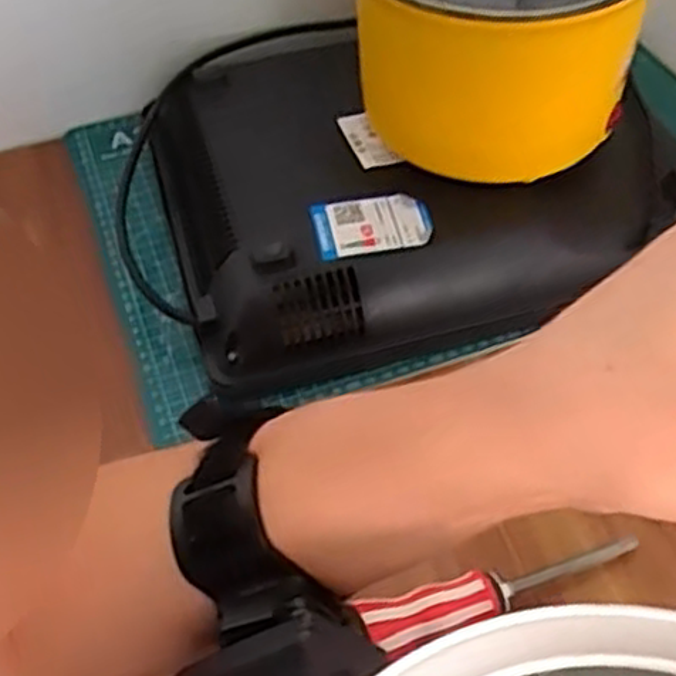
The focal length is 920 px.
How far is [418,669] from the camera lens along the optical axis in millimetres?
250

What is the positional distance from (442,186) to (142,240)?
20.9 centimetres

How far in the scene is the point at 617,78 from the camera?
508 mm

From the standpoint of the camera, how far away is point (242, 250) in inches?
20.63

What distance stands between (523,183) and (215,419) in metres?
0.306

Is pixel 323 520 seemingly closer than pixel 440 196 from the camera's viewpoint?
Yes

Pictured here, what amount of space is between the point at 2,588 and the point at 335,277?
33.8 centimetres

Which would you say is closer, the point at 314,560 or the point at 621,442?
the point at 621,442

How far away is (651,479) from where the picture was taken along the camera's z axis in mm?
217

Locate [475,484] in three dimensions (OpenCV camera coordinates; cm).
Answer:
(3.7, 3.9, 25.2)

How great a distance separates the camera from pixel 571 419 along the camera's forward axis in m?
0.221

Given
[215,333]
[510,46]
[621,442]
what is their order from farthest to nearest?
[215,333] → [510,46] → [621,442]

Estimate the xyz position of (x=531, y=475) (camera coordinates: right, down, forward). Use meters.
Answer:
(0.049, 0.034, 0.236)

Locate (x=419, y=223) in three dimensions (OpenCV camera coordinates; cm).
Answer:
(4.8, -6.7, 53.2)

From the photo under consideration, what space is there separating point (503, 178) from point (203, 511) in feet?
1.037

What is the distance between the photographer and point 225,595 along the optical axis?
30.6 cm

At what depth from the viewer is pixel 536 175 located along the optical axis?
1.778ft

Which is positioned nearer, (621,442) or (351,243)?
(621,442)

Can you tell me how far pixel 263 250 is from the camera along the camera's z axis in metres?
0.507

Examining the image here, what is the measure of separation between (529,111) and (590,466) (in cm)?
31.4

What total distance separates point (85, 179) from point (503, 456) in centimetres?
50.7

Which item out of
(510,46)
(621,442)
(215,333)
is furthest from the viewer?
(215,333)

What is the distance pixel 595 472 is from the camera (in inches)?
8.70
